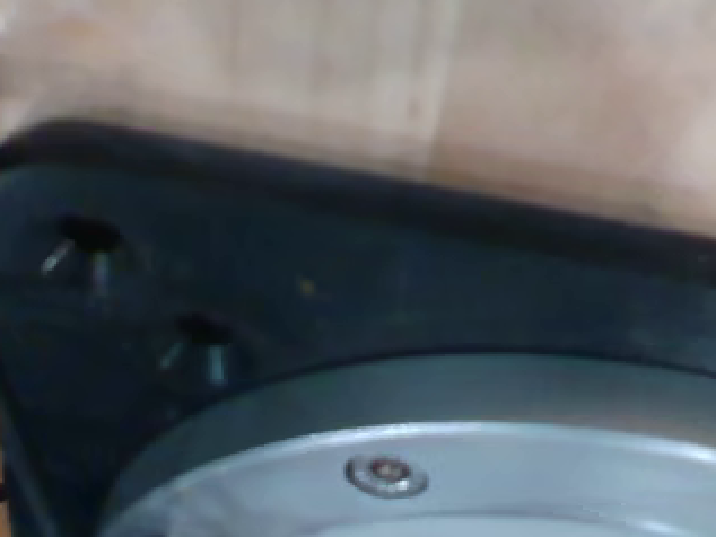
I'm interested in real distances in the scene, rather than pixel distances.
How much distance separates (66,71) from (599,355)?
5.6 centimetres

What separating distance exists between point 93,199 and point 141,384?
0.028m

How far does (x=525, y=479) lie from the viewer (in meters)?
0.137

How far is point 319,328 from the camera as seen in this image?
13.1 cm

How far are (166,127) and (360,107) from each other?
1.8 centimetres

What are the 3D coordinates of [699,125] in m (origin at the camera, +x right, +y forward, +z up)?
(0.027, 0.111, 0.012)

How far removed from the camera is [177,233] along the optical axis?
123 millimetres

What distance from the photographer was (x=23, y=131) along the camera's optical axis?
0.124 meters

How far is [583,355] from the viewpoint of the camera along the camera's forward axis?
0.132 meters

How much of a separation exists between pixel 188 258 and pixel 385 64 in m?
0.028

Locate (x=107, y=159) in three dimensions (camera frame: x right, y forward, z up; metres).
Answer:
(-0.022, 0.120, 0.010)

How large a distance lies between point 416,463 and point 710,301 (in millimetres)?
35

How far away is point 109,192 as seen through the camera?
0.395ft

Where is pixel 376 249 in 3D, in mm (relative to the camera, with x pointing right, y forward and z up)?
(2, 121, 2)

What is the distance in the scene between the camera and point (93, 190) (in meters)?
0.121

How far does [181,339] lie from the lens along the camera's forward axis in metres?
0.135

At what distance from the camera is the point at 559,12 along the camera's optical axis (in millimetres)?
104
